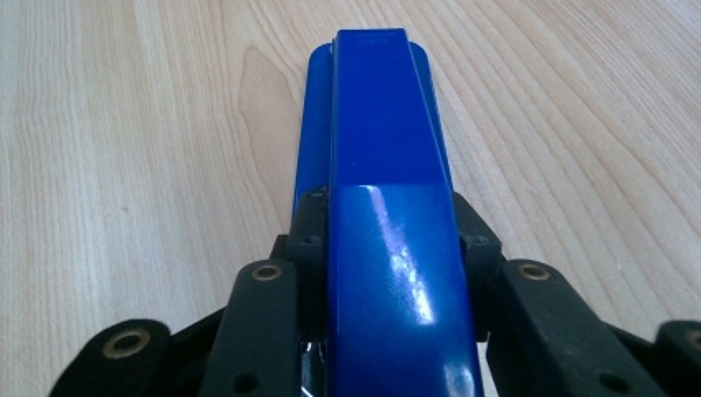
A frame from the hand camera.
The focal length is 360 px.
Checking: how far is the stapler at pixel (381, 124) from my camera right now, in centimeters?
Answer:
About 9 cm.
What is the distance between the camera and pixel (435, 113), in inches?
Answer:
I'd estimate 5 in.
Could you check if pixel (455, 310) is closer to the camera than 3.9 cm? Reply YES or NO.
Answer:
NO
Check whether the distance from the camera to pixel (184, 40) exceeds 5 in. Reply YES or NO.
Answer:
YES
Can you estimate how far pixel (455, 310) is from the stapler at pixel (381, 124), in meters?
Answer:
Straight line: 0.05 m.
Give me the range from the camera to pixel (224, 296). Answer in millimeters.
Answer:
It's roughly 123 mm from the lens.
